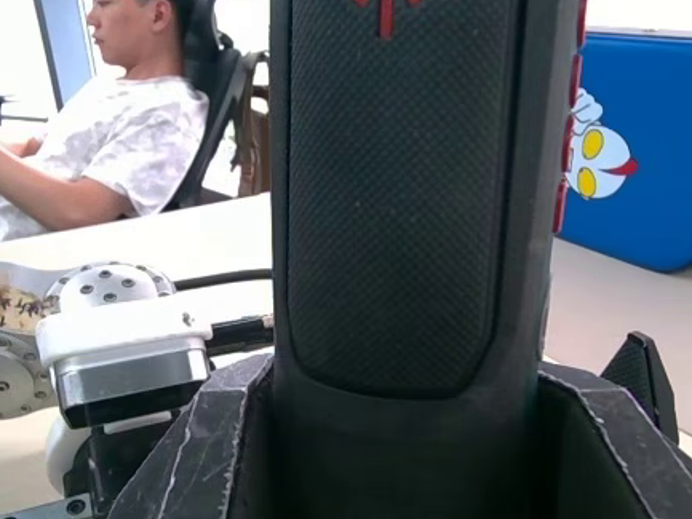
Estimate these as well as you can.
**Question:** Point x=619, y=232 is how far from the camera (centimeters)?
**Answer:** 56.5 cm

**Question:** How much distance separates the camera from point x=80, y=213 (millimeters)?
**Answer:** 1143 mm

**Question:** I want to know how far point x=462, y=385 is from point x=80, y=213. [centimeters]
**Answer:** 118.5 cm

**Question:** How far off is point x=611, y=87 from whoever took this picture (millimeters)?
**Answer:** 549 mm

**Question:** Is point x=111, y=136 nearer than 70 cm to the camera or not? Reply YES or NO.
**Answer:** NO

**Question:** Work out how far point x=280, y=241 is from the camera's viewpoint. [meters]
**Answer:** 0.071 m

